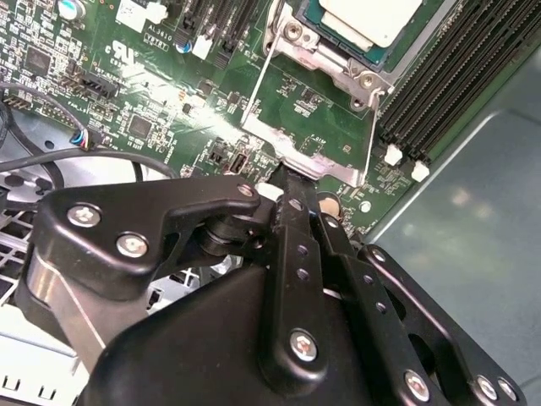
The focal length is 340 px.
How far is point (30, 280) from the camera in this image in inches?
2.83

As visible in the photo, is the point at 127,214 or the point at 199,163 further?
the point at 199,163

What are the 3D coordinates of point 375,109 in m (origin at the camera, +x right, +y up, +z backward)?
(0.059, 0.051, -0.186)

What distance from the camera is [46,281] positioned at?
0.224 feet

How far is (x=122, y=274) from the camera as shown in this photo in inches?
2.52

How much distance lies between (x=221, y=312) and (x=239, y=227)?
4.7 centimetres

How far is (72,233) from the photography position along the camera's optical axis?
2.52 inches

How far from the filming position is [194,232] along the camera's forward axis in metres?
0.111

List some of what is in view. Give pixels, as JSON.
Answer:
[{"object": "cpu cover", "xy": [314, 163]}]

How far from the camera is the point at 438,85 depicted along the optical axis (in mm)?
179

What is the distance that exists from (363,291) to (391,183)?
0.140 m

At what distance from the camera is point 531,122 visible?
15.9 centimetres

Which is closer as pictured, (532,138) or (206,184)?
(206,184)

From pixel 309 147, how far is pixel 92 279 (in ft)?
0.506

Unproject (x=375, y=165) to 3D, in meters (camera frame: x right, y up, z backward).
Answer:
(0.066, 0.022, -0.206)

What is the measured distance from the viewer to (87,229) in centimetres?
6.7

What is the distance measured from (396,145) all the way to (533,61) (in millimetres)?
79

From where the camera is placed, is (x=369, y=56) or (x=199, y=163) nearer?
(x=369, y=56)
